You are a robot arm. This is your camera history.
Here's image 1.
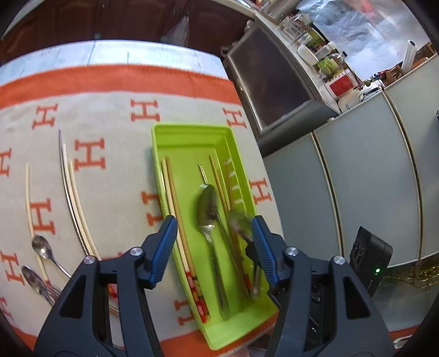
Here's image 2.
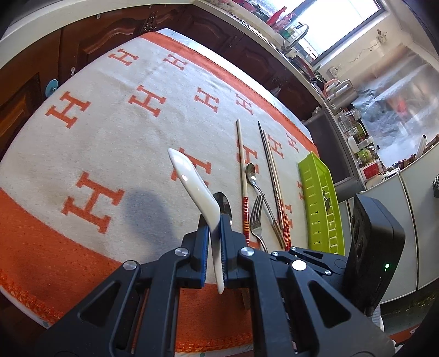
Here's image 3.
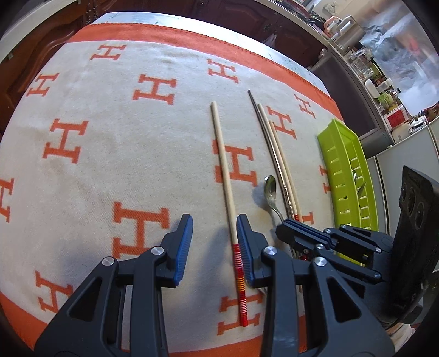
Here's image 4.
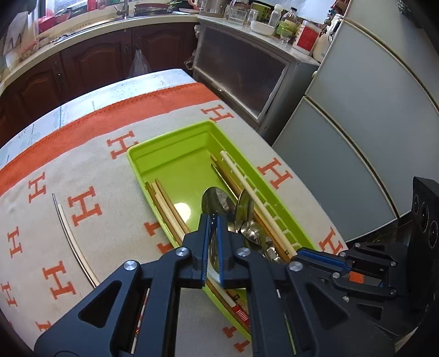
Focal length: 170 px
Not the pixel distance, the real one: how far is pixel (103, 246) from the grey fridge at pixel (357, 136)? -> 64.0 centimeters
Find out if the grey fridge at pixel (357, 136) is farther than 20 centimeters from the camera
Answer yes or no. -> Yes
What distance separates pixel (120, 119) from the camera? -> 25.1 centimeters
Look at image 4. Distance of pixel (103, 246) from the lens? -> 14.8 centimeters
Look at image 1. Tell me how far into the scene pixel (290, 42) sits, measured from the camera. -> 58.9 centimeters
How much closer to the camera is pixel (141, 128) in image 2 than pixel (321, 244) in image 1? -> 32.5 centimeters
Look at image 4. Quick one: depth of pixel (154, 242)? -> 16.6 centimeters
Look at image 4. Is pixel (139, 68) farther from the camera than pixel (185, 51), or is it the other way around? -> Pixel (185, 51)
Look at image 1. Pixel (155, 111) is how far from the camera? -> 24.4 centimeters
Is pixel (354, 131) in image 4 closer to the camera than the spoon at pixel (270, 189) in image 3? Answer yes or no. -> No
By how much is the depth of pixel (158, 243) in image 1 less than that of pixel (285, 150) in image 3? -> 12.1 centimeters
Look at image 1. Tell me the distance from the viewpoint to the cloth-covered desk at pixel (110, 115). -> 20.4 centimeters
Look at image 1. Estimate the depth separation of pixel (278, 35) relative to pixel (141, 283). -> 48.2 centimeters
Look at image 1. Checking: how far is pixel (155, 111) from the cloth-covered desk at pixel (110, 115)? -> 7.4 centimeters
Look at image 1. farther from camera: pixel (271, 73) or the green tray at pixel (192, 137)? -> Pixel (271, 73)
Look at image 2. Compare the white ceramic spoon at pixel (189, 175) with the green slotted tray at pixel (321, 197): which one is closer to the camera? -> The white ceramic spoon
